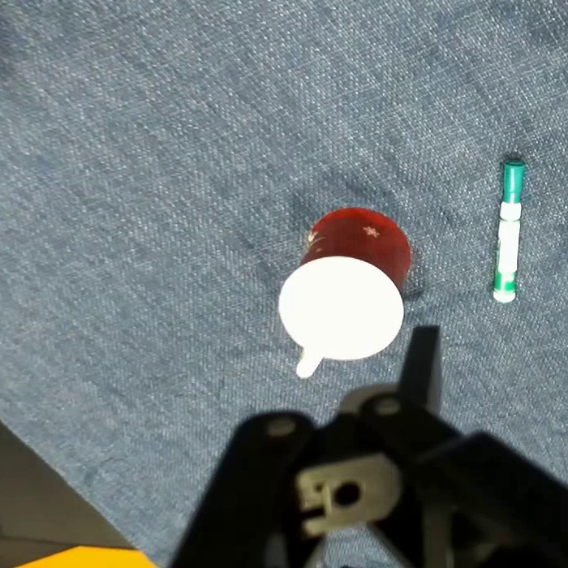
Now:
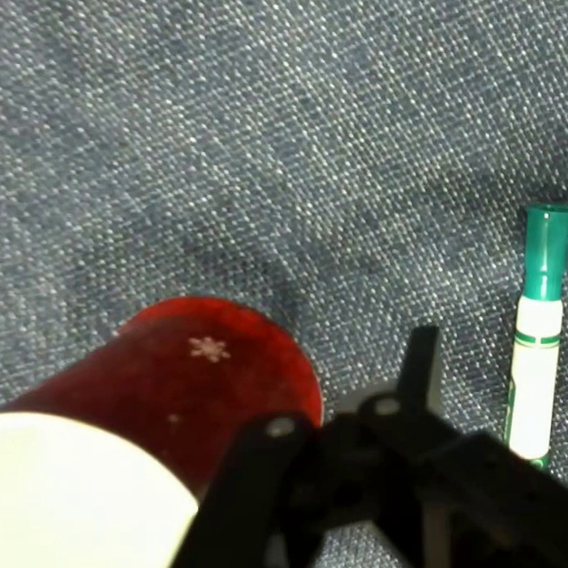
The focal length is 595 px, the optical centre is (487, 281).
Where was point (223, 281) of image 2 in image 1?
[364, 200]
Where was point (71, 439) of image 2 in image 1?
[350, 264]
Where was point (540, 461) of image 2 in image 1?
[512, 274]
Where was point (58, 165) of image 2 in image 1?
[287, 150]
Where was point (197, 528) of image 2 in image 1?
on the gripper
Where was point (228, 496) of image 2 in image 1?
on the gripper
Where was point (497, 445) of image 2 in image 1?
on the gripper
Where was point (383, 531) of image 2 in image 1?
on the gripper
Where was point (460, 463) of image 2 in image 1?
on the gripper
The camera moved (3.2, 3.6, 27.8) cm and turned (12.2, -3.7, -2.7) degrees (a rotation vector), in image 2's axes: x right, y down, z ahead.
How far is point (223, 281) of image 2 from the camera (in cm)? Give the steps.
Match in image 1: (364, 200)
Lens distortion: small
Without the rotation = (364, 200) rotated by (-12.2, 3.7, 2.7) degrees = (405, 323)
Shift in x = 405 - 223 = 182 px
Pixels from centre = 405 - 487 = -82 px
Depth = (focal length * move right - pixels from centre * move ahead) / shift = (595 * 3.2 - (-82) * 27.8) / 182 = (1904 - (-2279.6)) / 182 = 4183.6 / 182 = 23.0 cm
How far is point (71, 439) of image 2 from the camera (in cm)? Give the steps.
Match in image 1: (350, 264)
Lens distortion: small
Without the rotation = (350, 264) rotated by (-12.2, 3.7, 2.7) degrees = (386, 386)
Shift in x = 386 - 71 = 315 px
Pixels from centre = 386 - 487 = -101 px
Depth = (focal length * move right - pixels from centre * move ahead) / shift = (595 * 3.2 - (-101) * 27.8) / 315 = (1904 - (-2807.8)) / 315 = 4711.8 / 315 = 15.0 cm
